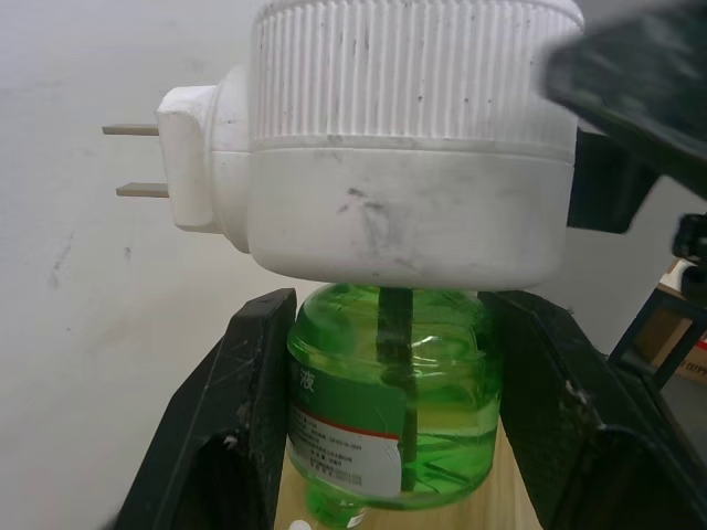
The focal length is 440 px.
How far is the green liquid bottle at (x=387, y=403) from me, looking through this camera, in mm? Number only.
=> 68
The mosquito repellent heater at (x=403, y=144) or the surface at (x=65, y=183), farther from camera?
=> surface at (x=65, y=183)
Would you say the surface at (x=471, y=34) lies more than 30 mm from where the camera is? Answer yes or no.
=> yes
From the camera, how far is the surface at (x=291, y=176), in mm? Number only.
=> 62
Find the real distance, not the image one, between the surface at (x=282, y=169) and the green liquid bottle at (x=387, y=403). (Unit: mm) Number only.
=> 39
Estimate how far the surface at (x=65, y=183) lies from the surface at (x=471, y=34) in the physical scene. (Unit: mm) Number only.
=> 143
i need the depth for the surface at (x=537, y=130)
(Unit: mm) Number only.
=> 59
